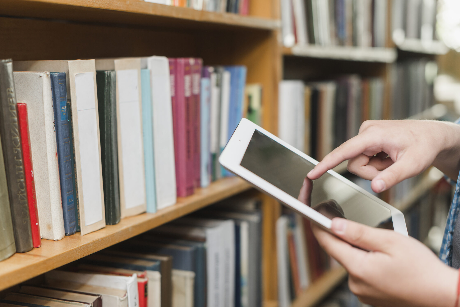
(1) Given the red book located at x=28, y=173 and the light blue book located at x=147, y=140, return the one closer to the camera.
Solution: red book
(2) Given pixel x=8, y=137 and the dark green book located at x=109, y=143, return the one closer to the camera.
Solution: pixel x=8, y=137
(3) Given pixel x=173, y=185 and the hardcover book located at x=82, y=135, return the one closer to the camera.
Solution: hardcover book located at x=82, y=135
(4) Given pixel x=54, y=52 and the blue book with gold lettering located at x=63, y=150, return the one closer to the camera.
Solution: blue book with gold lettering located at x=63, y=150
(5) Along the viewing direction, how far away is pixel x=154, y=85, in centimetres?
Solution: 74.1
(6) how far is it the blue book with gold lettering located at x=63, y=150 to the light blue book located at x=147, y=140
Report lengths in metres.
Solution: 0.132
